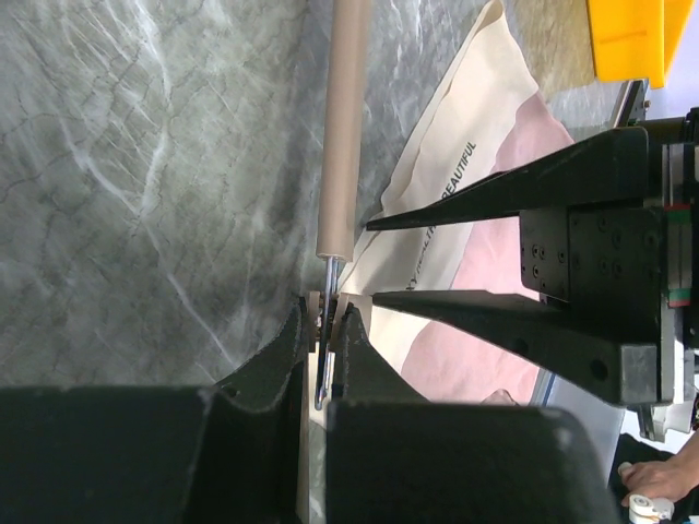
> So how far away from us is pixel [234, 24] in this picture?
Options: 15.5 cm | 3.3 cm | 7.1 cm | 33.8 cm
15.5 cm
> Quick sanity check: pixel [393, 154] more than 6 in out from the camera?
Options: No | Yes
Yes
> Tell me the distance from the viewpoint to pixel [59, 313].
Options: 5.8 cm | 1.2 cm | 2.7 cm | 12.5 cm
12.5 cm
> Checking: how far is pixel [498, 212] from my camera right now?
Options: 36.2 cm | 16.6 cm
16.6 cm
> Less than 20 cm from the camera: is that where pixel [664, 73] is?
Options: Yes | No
No
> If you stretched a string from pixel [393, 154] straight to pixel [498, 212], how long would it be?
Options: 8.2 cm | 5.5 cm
8.2 cm
